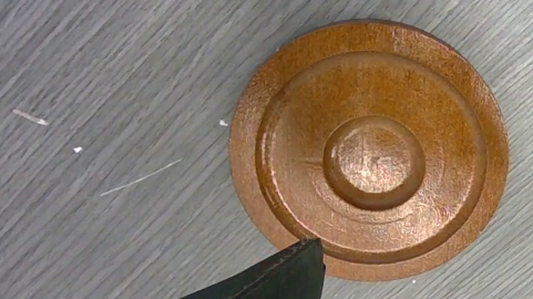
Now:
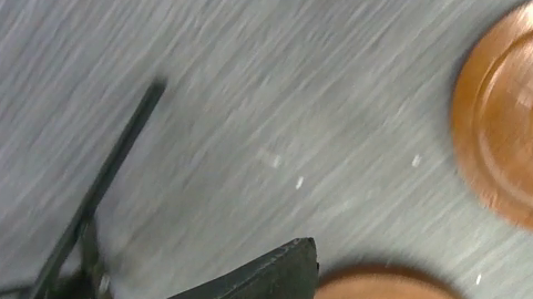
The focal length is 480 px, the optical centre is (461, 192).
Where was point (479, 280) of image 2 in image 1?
hidden
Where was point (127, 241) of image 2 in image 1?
out of view
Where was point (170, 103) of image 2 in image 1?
out of view
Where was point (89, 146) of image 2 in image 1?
out of view
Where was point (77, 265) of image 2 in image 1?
out of view
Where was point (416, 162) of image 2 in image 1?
[223, 124]
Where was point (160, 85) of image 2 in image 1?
out of view
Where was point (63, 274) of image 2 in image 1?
out of view
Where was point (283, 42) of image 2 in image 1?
out of view
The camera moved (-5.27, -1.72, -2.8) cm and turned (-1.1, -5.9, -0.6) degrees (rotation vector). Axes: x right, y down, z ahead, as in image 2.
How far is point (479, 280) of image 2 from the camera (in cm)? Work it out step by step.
Same point in image 1: hidden, so can't triangulate
Depth by eye ≈ 25.4 cm
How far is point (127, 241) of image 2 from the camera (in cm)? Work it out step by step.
Same point in image 1: out of view, so can't triangulate
Depth by eye ≈ 23.5 cm
